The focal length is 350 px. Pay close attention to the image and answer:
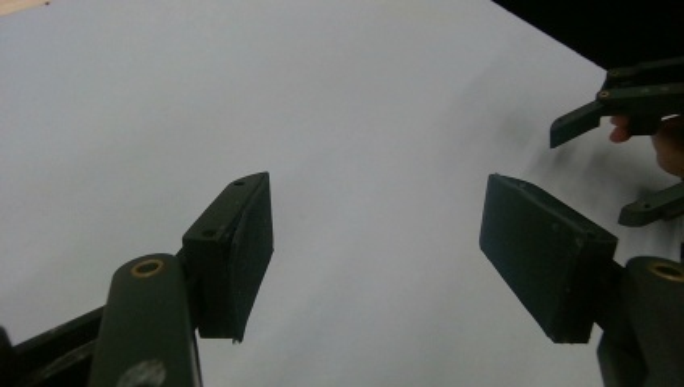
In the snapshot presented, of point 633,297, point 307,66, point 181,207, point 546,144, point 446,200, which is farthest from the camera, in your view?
point 546,144

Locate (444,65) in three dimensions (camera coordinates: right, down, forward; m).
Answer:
(0.100, -0.126, 0.341)

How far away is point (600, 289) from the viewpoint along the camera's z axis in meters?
0.072

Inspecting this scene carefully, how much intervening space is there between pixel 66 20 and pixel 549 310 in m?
0.342

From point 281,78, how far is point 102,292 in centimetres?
19.0

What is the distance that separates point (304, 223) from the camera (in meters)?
0.218

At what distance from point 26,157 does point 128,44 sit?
110 mm

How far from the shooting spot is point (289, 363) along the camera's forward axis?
17.6cm

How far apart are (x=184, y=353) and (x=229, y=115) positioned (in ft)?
0.722

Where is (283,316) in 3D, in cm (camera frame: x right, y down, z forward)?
(-3.2, 6.6, 18.7)

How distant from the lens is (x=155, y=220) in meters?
0.197

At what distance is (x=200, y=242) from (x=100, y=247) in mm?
151

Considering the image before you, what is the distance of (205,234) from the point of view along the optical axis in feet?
0.237

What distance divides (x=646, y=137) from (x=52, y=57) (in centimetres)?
53.0

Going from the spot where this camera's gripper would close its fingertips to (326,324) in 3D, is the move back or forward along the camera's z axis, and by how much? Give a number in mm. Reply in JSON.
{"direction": "forward", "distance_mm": 78}

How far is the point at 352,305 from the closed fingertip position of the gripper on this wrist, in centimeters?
10.7

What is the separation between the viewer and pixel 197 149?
8.93 inches

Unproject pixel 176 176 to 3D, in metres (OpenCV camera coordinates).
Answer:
(-0.101, -0.011, 0.214)

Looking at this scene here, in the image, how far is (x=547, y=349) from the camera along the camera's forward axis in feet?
0.703

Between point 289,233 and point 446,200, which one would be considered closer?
point 289,233

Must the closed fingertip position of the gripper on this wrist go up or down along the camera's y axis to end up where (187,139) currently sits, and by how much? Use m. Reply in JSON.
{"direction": "up", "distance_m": 0.038}

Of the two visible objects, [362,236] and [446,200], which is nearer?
[362,236]

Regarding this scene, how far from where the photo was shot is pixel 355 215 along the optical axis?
0.754 ft

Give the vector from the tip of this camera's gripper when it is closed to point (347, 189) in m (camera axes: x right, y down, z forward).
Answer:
(-0.006, -0.005, 0.127)

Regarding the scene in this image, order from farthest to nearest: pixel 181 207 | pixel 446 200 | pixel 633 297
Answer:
pixel 446 200, pixel 181 207, pixel 633 297

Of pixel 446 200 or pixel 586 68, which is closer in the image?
pixel 446 200

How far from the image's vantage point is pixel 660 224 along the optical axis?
0.299m
